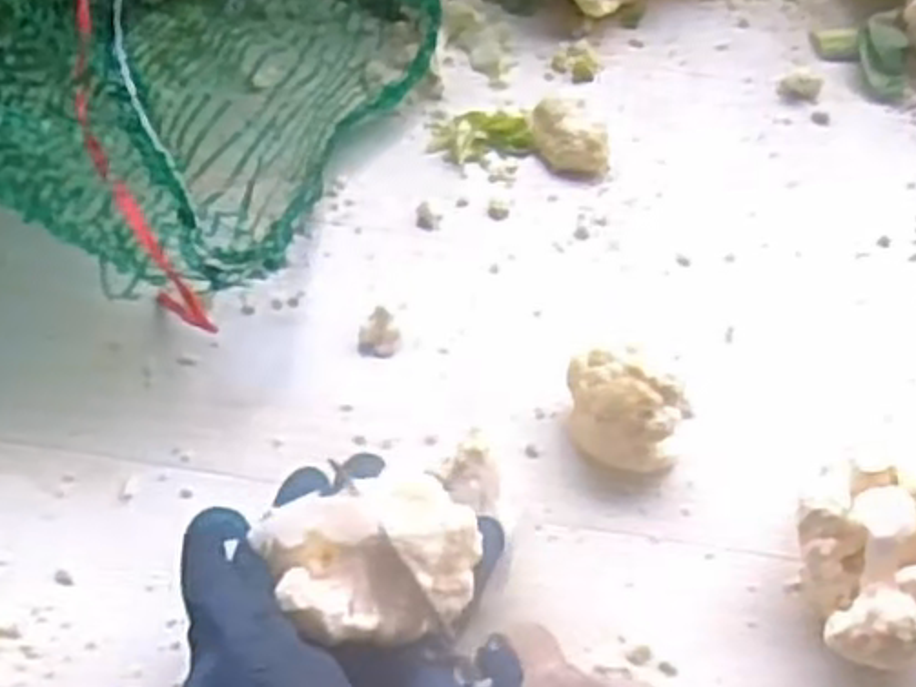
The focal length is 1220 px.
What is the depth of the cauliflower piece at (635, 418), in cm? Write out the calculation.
Edges: (628, 348), (628, 472)
Physical span ≈ 5.0 cm
Apparent span = 472 − 348 = 124 px
Depth = focal length × physical span / apparent span = 1220 × 5.0 / 124 = 49.2 cm
